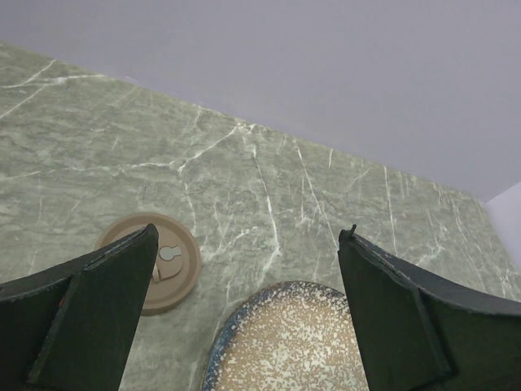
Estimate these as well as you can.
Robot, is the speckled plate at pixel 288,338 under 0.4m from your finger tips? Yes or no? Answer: yes
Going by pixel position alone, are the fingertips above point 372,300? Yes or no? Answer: Yes.
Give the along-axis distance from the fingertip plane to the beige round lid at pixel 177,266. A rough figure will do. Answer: That'd be 0.09m.
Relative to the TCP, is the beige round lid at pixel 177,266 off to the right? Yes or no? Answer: no
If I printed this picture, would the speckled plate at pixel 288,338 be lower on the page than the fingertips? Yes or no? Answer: Yes.
